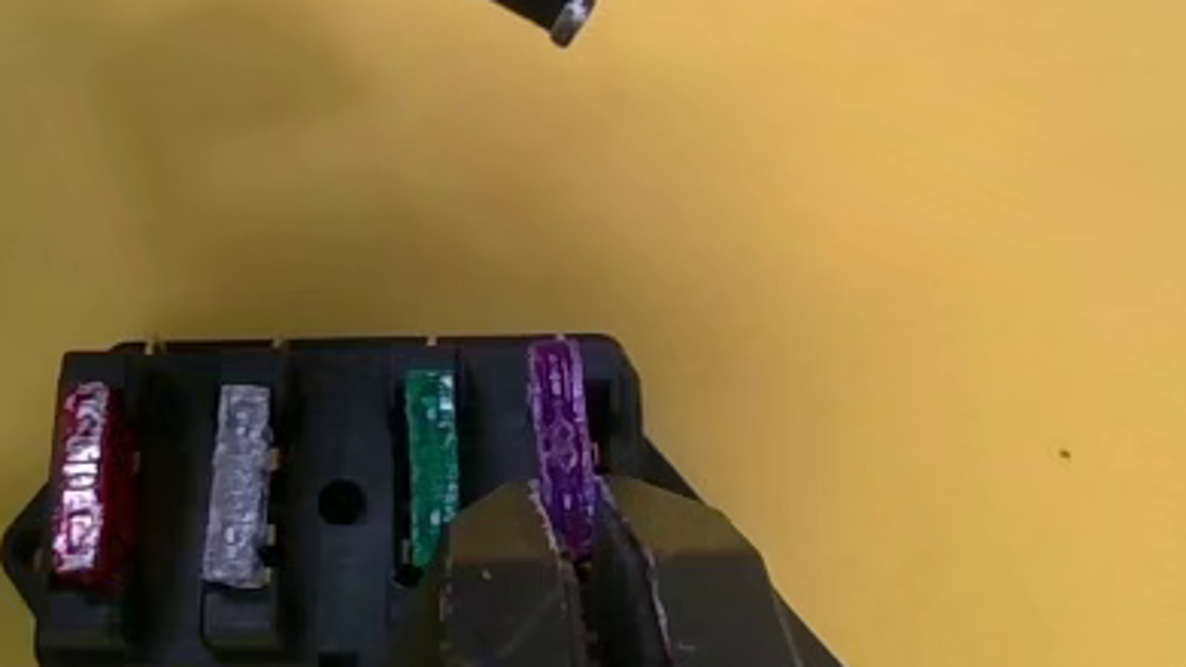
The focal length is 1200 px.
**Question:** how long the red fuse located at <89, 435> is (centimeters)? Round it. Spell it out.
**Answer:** Two centimetres.

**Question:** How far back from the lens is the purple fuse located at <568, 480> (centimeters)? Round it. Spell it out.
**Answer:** Ten centimetres.

